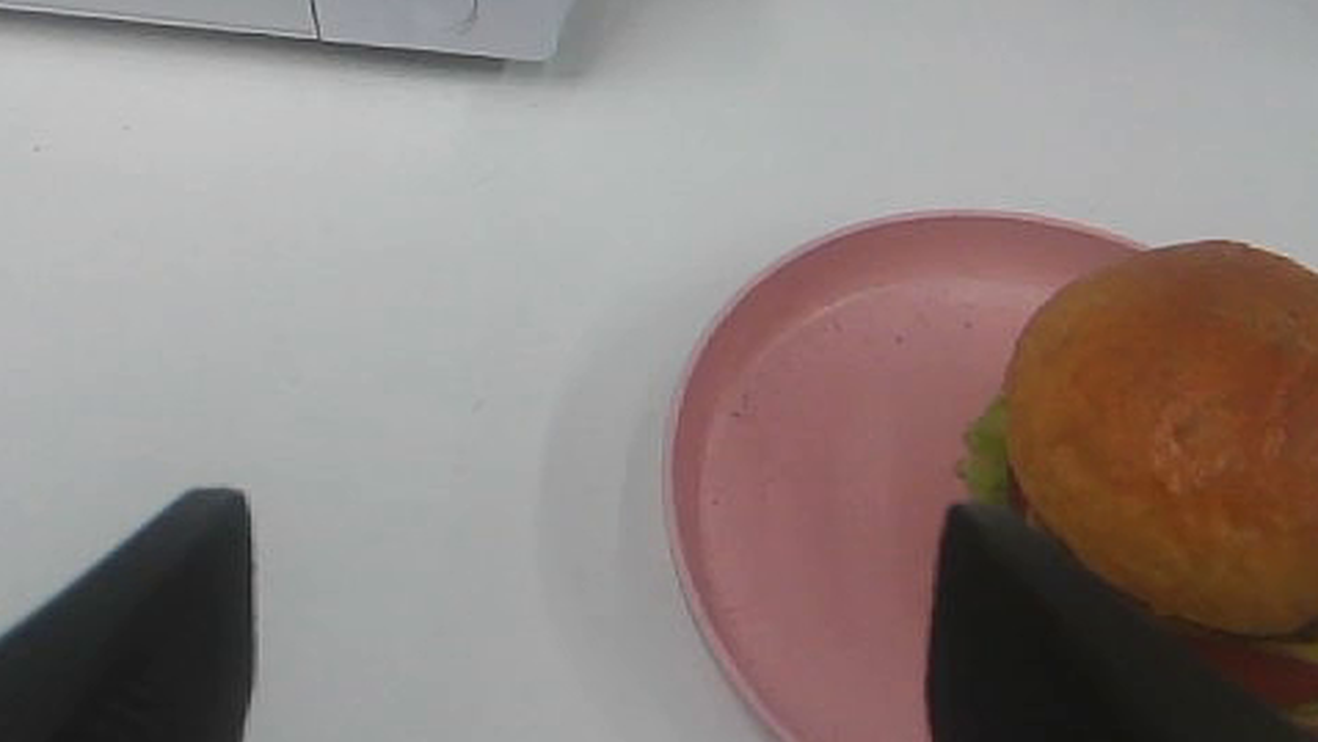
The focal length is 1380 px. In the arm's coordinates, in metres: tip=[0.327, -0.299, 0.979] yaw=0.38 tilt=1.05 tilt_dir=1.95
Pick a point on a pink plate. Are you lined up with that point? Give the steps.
Pink plate: pixel (825, 481)
Where the gripper would land if lowered straight down: below the image
Gap right in the image ≈ 0.068 m
Gap up in the image ≈ 0.154 m
Image right, in the arm's axes = (cos(yaw), sin(yaw)) = (cos(0.38), sin(0.38)) = (0.929, 0.371)
Image up, in the arm's axes = (-sin(yaw), cos(yaw)) = (-0.371, 0.929)
Move = gap right × image right + gap up × image up = 0.068 × (0.929, 0.371) + 0.154 × (-0.371, 0.929) = (0.006, 0.168) m
Goal = tip + move = (0.327, -0.299) + (0.006, 0.168) = (0.333, -0.131) m
Length of the move = √(0.006² + 0.168²) = 0.168 m
Lined up (within 0.02 m)? 0.168 ≥ 0.02, so no
